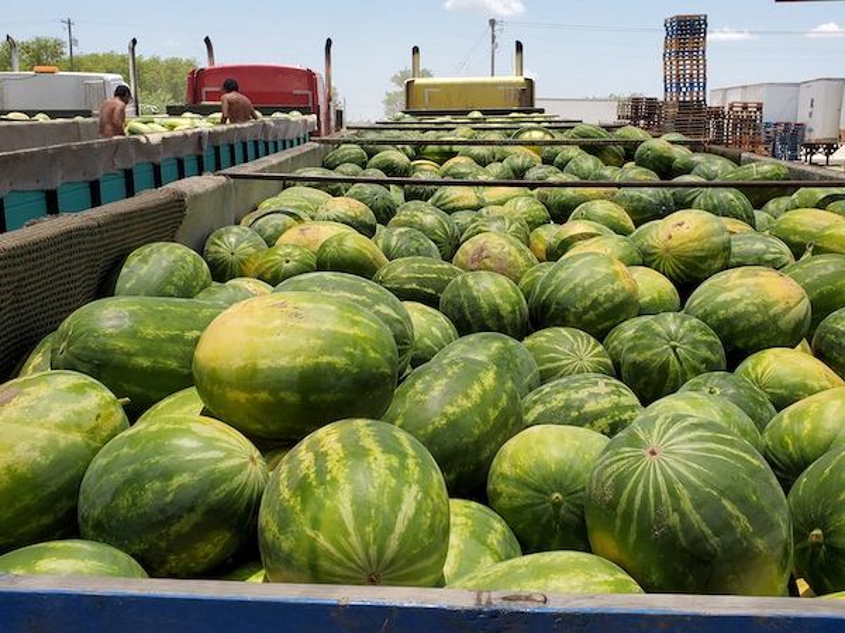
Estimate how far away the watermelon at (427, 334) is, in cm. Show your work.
Endpoints: (413, 301), (414, 368)
Actual size ≈ 27.3 cm
Size in pixels = sqrt((414 - 413)^2 + (368 - 301)^2) = 67 px
Focal length ≈ 800 px
Depth = focal length * actual size / size in pixels = 800 * 27.3 / 67 = 326.0 cm
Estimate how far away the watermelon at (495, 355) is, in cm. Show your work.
Endpoints: (445, 346), (539, 385)
Actual size ≈ 37.7 cm
Size in pixels = sqrt((539 - 445)^2 + (385 - 346)^2) = 102 px
Depth = focal length * actual size / size in pixels = 800 * 37.7 / 102 = 295.7 cm
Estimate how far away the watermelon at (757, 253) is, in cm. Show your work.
Endpoints: (730, 255), (794, 258)
Actual size ≈ 34.7 cm
Size in pixels = sqrt((794 - 730)^2 + (258 - 255)^2) = 64 px
Depth = focal length * actual size / size in pixels = 800 * 34.7 / 64 = 433.8 cm
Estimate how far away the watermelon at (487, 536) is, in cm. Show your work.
Endpoints: (451, 498), (451, 584)
Actual size ≈ 22.0 cm
Size in pixels = 584 - 498 = 86 px
Depth = focal length * actual size / size in pixels = 800 * 22.0 / 86 = 204.7 cm
